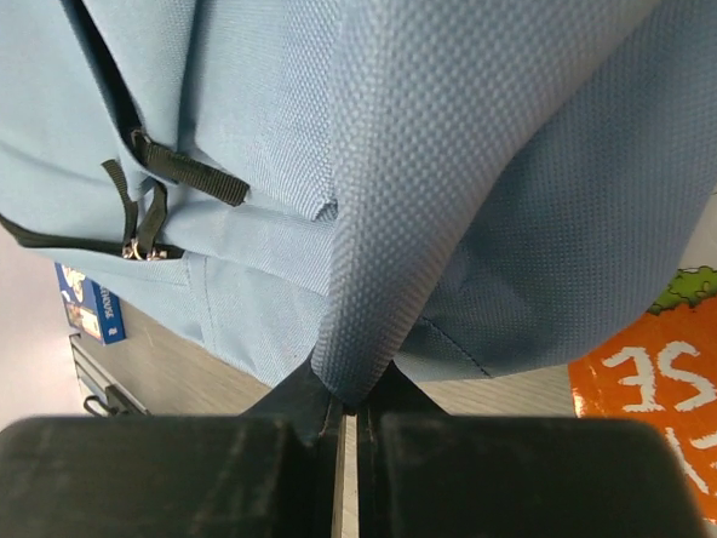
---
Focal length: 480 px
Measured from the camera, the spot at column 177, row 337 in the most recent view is 40.9 centimeters away.
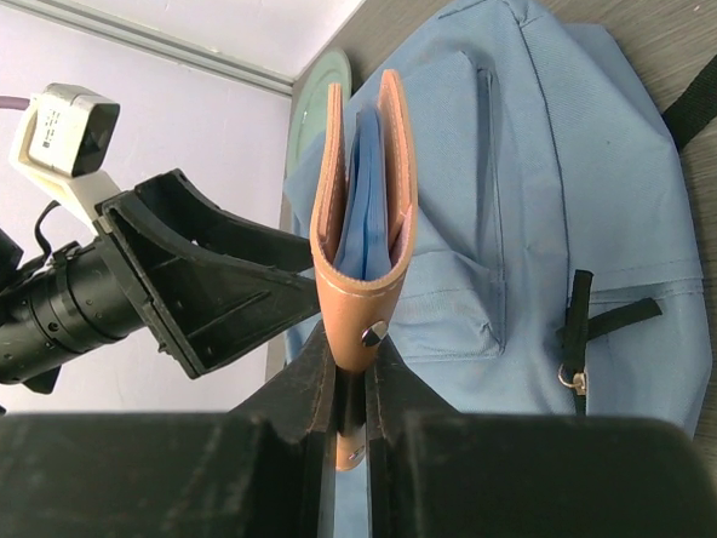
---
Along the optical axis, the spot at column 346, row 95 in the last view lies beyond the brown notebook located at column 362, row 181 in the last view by 50.7 centimeters.
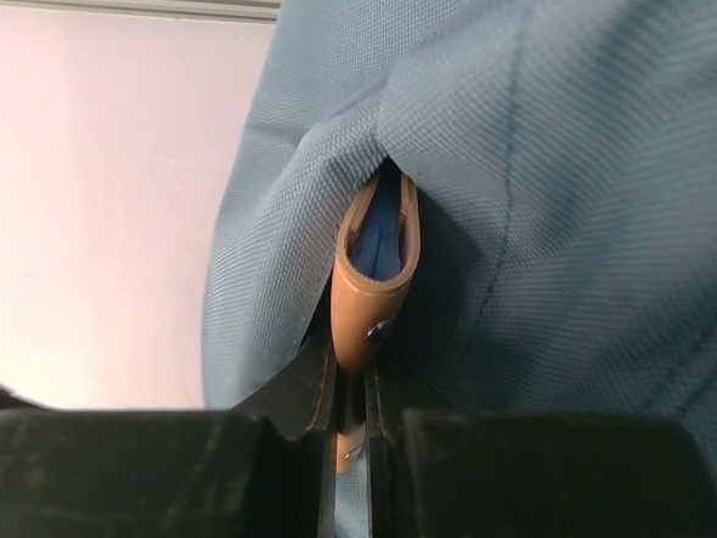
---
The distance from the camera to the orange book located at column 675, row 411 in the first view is 10.4 centimeters.
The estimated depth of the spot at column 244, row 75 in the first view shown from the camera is 14.8 centimeters.
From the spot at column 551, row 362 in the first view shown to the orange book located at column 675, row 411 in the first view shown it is 2.8 centimeters.
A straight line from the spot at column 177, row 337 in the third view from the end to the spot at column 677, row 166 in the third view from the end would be 39.4 centimeters long.
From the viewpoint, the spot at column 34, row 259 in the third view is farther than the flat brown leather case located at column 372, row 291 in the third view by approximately 55.3 centimeters.
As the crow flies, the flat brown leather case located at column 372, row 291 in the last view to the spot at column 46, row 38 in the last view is 77.6 centimeters.
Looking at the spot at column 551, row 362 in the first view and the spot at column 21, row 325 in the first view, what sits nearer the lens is the spot at column 551, row 362 in the first view.
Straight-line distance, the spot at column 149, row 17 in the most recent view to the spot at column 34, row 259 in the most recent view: 37.9 centimeters.
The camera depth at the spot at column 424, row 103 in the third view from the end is 7.0 centimeters.
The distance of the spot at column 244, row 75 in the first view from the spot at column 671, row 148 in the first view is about 11.8 centimeters.
